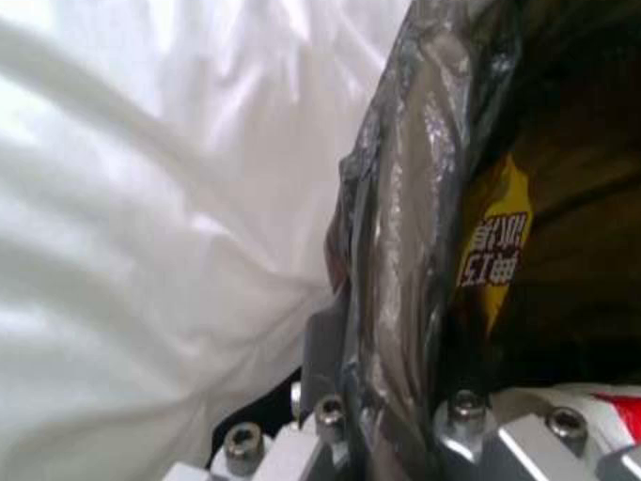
In this picture, how far from the camera is the spot at pixel <137, 263>? Reply in plain English. Answer: 246 millimeters or so.
In this picture, how far from the camera is the spot at pixel <173, 358>? Reply in plain English. Answer: 266 millimeters or so.
In this picture, how far from the camera is the spot at pixel <169, 18>? Reply in plain English. Answer: 249 millimeters or so.
In this picture, how far from the camera is the spot at pixel <1, 159>? Reply in plain English. Answer: 214 millimeters or so.
In this picture, how far from the camera is the spot at pixel <308, 125>? Reply in plain English. Answer: 285 millimeters or so.
